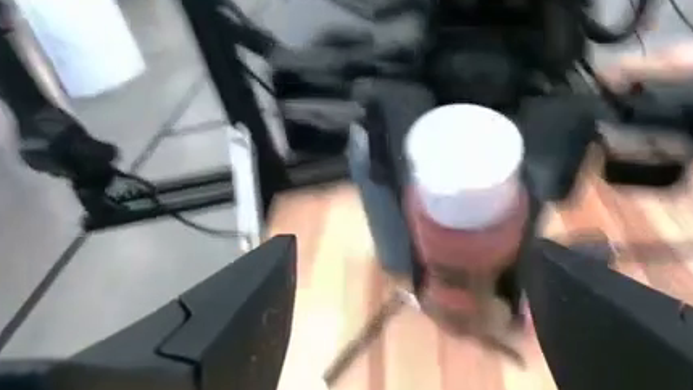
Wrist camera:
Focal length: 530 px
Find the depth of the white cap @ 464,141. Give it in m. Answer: 0.133 m
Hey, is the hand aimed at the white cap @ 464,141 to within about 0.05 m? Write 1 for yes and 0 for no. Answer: 1
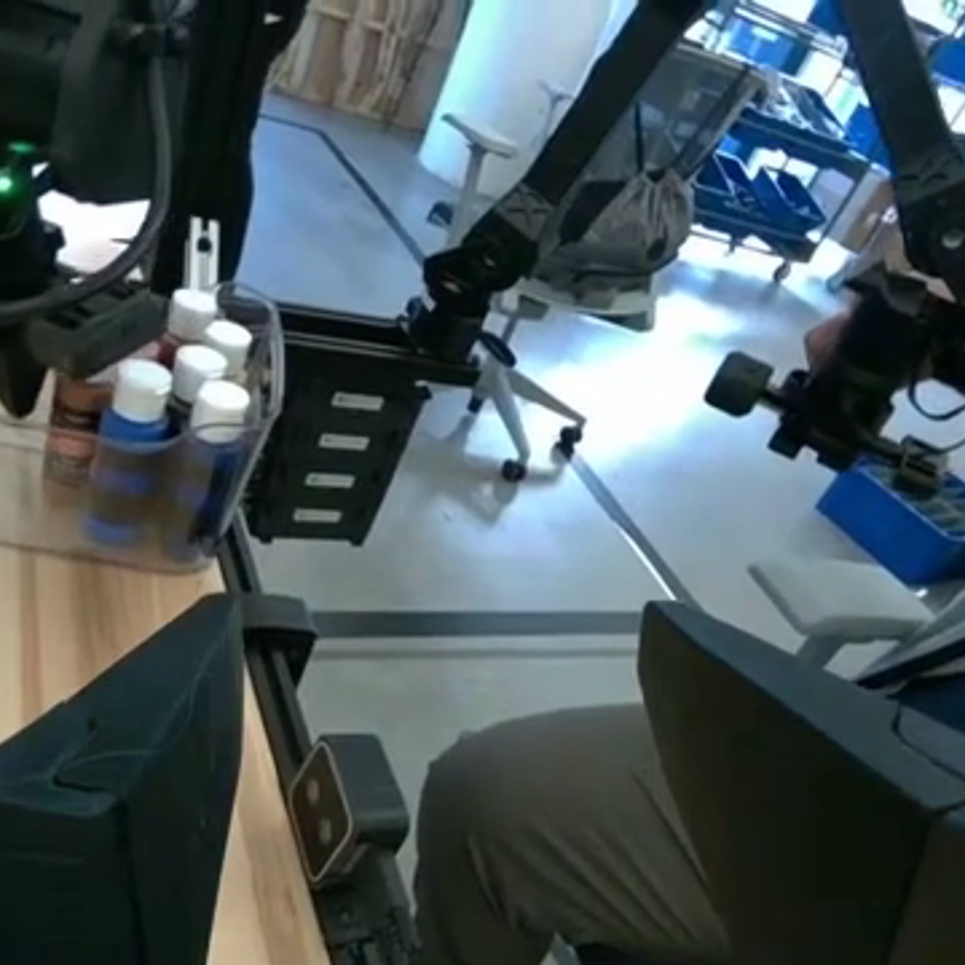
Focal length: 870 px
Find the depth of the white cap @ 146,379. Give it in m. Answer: 0.426 m
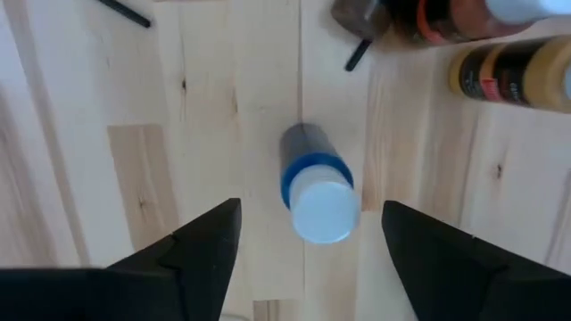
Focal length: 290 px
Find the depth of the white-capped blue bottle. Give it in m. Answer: 0.107 m
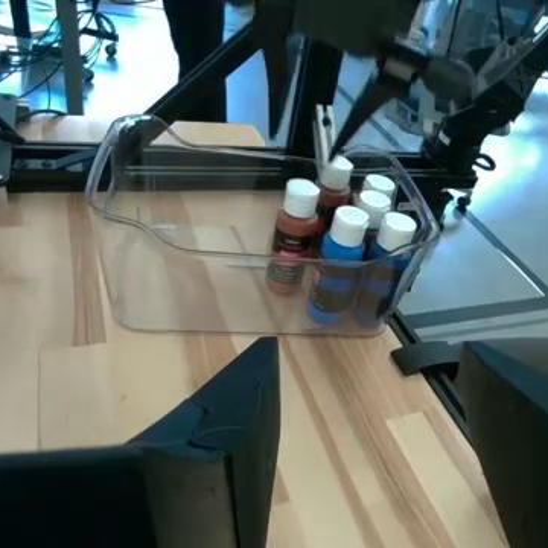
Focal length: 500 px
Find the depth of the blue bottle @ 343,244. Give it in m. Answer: 0.379 m
